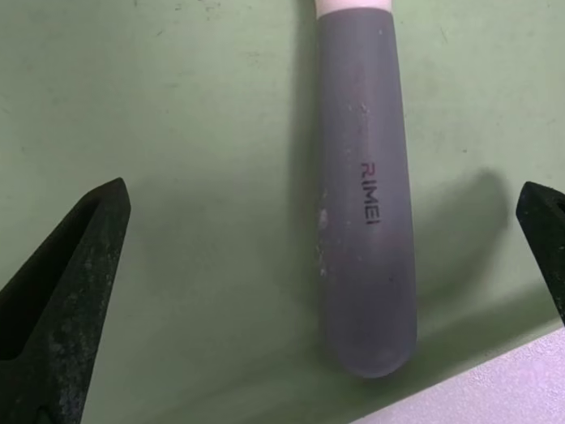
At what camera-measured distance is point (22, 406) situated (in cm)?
6.7

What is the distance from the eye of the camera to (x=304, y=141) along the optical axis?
0.14 metres

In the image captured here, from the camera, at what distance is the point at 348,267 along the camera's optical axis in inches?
4.65

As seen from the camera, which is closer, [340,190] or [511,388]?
[340,190]

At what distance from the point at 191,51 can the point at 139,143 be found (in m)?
0.03

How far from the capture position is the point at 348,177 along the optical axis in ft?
0.38

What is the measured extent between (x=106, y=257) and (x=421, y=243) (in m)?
0.08

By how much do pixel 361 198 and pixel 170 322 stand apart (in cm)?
6.3

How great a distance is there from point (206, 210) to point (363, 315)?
0.160 ft

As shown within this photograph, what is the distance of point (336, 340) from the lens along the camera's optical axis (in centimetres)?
12.2

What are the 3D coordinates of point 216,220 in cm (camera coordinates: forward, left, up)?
(13.7, 1.7, -0.2)

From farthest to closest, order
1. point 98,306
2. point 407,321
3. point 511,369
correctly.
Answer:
point 511,369
point 407,321
point 98,306

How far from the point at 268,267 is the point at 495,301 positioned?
6.1 centimetres

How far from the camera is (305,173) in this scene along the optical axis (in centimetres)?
13.6

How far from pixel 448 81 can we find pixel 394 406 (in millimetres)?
88

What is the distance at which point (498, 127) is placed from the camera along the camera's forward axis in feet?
0.44

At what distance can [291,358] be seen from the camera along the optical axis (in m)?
0.14

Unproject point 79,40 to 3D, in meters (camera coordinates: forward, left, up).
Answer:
(0.132, 0.051, 0.043)

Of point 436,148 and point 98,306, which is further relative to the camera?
point 436,148

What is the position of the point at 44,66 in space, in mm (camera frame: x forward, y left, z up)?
(133, 61, 37)

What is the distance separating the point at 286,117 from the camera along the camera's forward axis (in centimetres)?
13.4

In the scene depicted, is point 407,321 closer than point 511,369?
Yes

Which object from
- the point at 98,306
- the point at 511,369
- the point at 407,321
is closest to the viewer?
the point at 98,306
